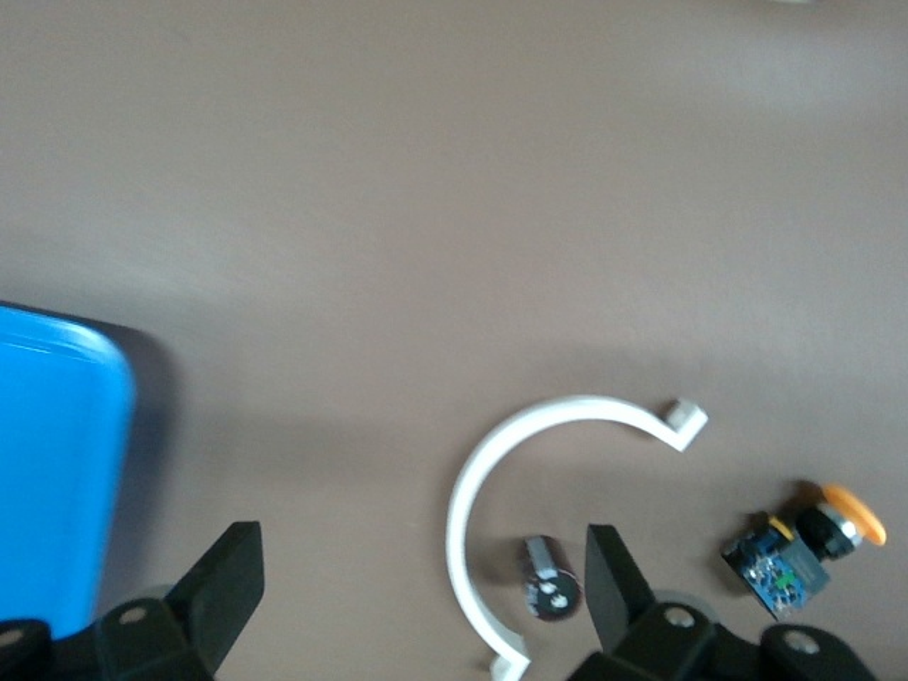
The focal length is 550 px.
<question>For the fingers to point straight at the small dark cylindrical capacitor, how much horizontal and vertical travel is needed?</question>
<answer>right: 5.9cm, down: 7.5cm</answer>
<question>Work out how far the blue tray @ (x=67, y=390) is from the camera's viewpoint.</question>
<answer>approximately 32.2cm</answer>
<question>What planar nudge makes the fingers point straight at the blue tray?</question>
<answer>left: 22.1cm, up: 2.2cm</answer>
<question>Report the depth value at the small dark cylindrical capacitor.</question>
<answer>approximately 28.3cm</answer>
